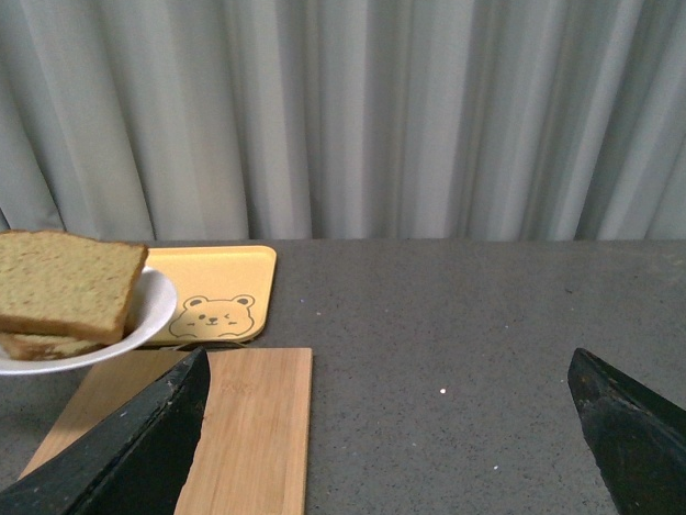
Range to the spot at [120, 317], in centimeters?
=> Close to 38.3 centimeters.
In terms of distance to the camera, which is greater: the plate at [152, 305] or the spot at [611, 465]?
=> The plate at [152, 305], it's more distant.
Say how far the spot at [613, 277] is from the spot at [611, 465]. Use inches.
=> ~26.3 inches
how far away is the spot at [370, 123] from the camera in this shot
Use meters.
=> Around 0.673 meters.
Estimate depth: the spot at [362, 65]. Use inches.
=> Looks like 24.7 inches.
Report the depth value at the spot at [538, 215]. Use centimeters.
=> It's about 77.7 centimeters away.
